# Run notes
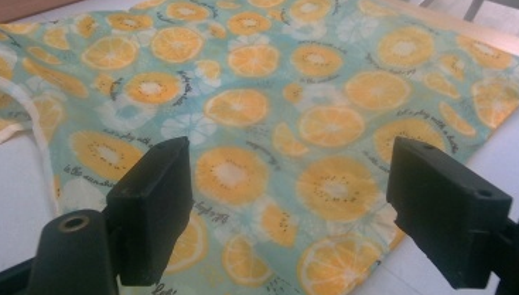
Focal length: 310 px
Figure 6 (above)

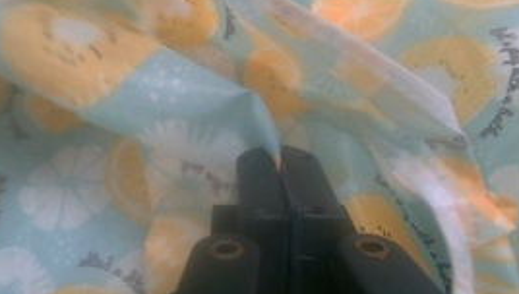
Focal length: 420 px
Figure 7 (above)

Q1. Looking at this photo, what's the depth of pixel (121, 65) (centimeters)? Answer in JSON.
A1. {"answer_cm": 11.6}

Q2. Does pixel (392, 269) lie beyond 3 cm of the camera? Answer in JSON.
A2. {"answer": true}

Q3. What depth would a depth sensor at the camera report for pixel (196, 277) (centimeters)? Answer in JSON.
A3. {"answer_cm": 6.5}

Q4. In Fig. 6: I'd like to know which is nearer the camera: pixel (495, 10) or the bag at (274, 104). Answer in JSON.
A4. {"answer": "bag at (274, 104)"}

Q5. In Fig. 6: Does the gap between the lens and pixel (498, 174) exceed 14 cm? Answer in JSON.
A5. {"answer": true}

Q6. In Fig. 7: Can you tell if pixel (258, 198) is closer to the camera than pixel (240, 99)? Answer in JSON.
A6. {"answer": true}

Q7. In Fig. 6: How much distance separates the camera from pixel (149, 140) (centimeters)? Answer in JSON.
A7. {"answer_cm": 21.6}

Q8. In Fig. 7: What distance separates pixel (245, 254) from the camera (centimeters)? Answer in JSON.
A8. {"answer_cm": 7.2}

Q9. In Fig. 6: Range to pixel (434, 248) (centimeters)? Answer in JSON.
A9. {"answer_cm": 8.0}

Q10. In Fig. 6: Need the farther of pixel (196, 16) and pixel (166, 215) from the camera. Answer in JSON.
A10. {"answer": "pixel (196, 16)"}

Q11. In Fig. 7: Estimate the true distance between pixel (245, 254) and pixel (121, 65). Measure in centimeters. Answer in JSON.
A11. {"answer_cm": 7.0}

